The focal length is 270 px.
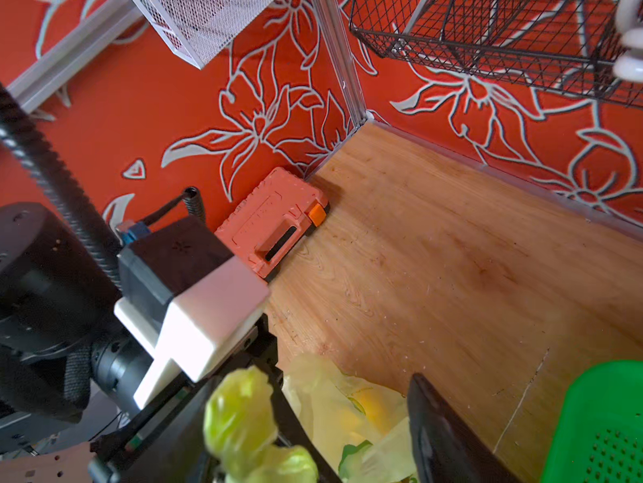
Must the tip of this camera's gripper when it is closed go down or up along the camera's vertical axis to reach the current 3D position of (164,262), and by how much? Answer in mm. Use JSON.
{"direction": "up", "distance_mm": 41}

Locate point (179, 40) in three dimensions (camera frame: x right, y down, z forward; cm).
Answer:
(-17.4, -22.9, 32.3)

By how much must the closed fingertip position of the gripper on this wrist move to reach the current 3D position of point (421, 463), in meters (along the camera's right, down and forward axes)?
(0.032, 0.016, -0.010)

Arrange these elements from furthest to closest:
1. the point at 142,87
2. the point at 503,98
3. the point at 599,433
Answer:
1. the point at 142,87
2. the point at 503,98
3. the point at 599,433

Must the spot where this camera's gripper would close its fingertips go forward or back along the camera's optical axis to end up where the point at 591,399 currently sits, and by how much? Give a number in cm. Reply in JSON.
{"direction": "forward", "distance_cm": 17.8}

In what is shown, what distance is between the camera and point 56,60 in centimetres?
36.0

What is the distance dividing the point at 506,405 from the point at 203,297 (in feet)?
1.334

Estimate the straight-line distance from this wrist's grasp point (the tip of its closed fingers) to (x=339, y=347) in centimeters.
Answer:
38.5

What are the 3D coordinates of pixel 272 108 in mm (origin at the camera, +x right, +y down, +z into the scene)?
(-110, -281, 605)

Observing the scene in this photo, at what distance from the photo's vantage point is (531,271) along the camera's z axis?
1.320ft

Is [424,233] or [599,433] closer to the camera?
[599,433]

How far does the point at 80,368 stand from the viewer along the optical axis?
17.1 centimetres

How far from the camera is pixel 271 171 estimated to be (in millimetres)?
683

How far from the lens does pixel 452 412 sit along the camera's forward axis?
0.257 feet

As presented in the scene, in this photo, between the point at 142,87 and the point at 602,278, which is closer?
the point at 602,278

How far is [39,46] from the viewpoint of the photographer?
1.178 ft

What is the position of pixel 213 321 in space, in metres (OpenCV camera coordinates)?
(-0.041, 0.028, 0.103)

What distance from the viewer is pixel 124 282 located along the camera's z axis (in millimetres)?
112

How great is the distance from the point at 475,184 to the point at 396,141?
207 millimetres

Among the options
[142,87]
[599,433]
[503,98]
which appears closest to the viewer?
[599,433]

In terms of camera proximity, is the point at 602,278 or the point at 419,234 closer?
the point at 602,278

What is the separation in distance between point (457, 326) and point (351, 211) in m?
0.289

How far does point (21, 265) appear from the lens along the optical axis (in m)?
0.129

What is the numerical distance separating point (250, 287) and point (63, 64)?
1.590 ft

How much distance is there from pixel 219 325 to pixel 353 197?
0.525 metres

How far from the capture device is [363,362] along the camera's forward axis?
17.14 inches

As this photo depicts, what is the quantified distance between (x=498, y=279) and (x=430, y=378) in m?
0.172
